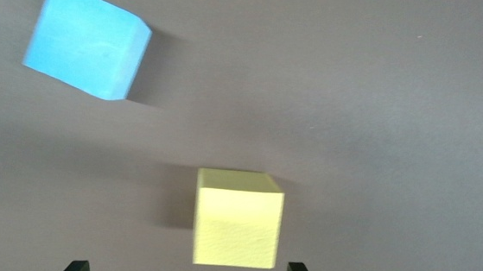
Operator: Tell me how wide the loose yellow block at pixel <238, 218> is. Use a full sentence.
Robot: For the loose yellow block at pixel <238, 218>, the width is 64 mm.
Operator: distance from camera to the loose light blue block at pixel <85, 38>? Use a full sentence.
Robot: From where the picture was taken, the loose light blue block at pixel <85, 38> is about 220 mm away.
